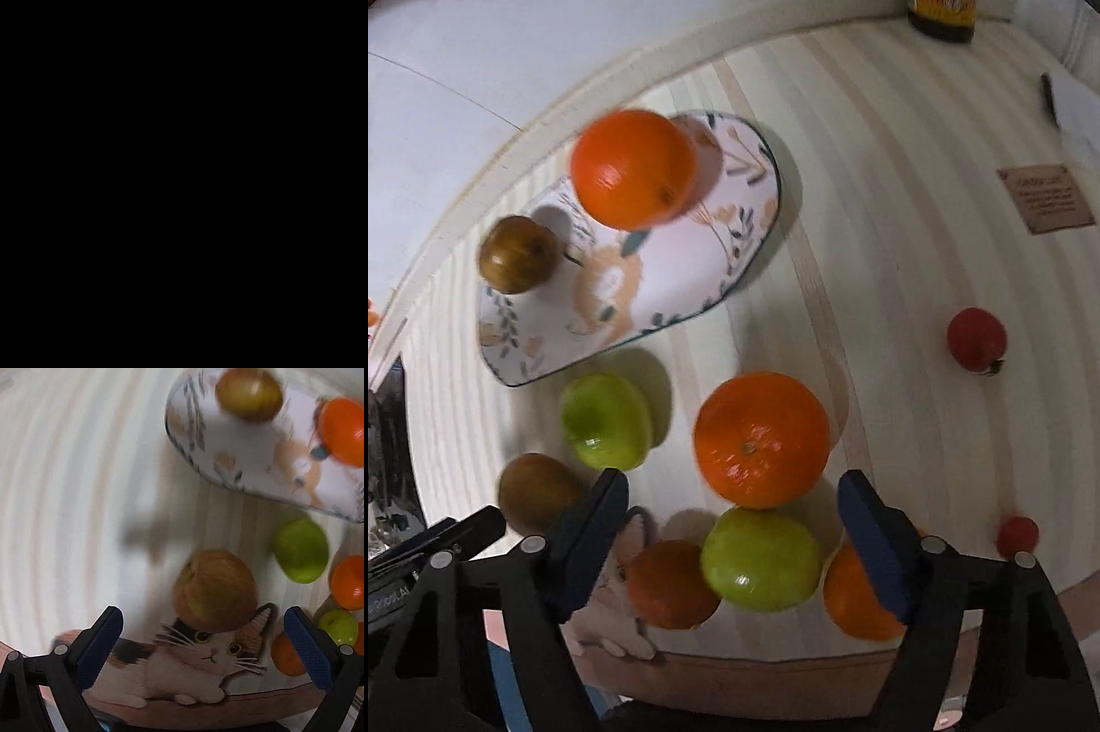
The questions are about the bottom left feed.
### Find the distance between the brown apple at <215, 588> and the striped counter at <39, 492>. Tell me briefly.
Straight line: 20.7 centimetres.

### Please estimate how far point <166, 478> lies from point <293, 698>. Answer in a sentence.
They're about 32.8 centimetres apart.

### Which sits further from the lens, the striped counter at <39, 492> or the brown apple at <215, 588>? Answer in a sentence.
It would be the striped counter.

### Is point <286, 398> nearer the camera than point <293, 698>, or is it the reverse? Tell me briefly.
Closer: point <286, 398>

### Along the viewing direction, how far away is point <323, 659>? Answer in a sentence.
That's 5.5 centimetres.

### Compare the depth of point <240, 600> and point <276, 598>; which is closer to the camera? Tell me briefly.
Going with point <240, 600>.

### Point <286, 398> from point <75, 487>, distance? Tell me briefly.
25.3 centimetres or so.

